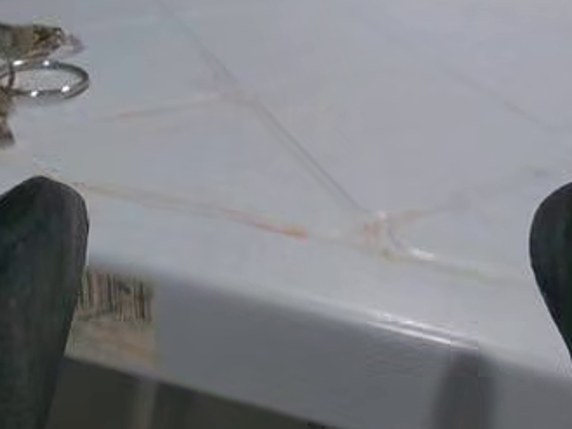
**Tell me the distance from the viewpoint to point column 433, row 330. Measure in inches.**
6.6 in or so.

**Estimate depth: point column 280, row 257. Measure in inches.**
7.5 in or so.

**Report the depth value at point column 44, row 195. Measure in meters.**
It's roughly 0.092 m from the lens.

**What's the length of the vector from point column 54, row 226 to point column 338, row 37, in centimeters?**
Roughly 30.5 cm in a straight line.

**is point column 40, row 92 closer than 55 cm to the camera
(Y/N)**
Y.

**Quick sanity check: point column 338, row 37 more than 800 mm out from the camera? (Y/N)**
N.

